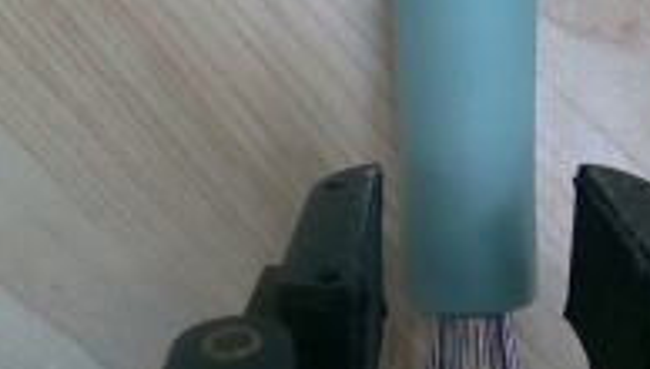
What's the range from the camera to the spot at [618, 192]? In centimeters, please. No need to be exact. Close to 9 centimeters.
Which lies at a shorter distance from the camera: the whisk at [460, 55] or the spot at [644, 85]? Pretty sure it's the whisk at [460, 55].
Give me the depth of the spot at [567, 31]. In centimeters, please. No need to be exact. It's roughly 13 centimeters from the lens.
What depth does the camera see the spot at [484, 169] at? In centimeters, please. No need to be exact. The depth is 9 centimeters.
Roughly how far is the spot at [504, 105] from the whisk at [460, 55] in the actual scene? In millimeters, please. Close to 8 millimeters.
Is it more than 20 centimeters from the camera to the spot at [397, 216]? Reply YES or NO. NO.
